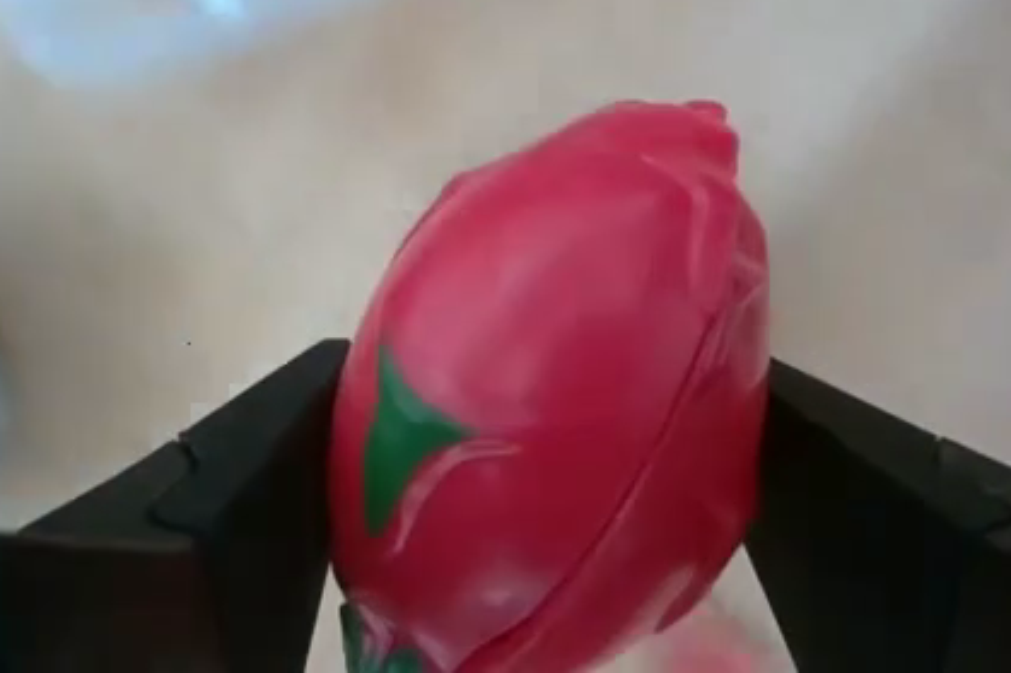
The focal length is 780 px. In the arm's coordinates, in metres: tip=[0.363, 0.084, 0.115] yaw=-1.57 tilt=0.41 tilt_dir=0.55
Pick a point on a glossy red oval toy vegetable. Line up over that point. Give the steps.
Glossy red oval toy vegetable: at (553, 387)
Going straight down, the gripper lands at: (539, 382)
Error right in the image ≈ 0.007 m
Error up in the image ≈ 0.006 m
Image right, in the arm's axes = (cos(yaw), sin(yaw)) = (cos(-1.57), sin(-1.57)) = (0.001, -1.000)
Image up, in the arm's axes = (-sin(yaw), cos(yaw)) = (1.000, 0.001)
Move = error right × image right + error up × image up = 0.007 × (0.001, -1.000) + 0.006 × (1.000, 0.001) = (0.006, -0.007) m
New position = tip + move = (0.363, 0.084) + (0.006, -0.007) = (0.369, 0.077) m
Distance to move = √(0.006² + (-0.007)²) = 0.009 m
Lined up to begin with (within 0.02 m)? 0.009 < 0.02, so yes
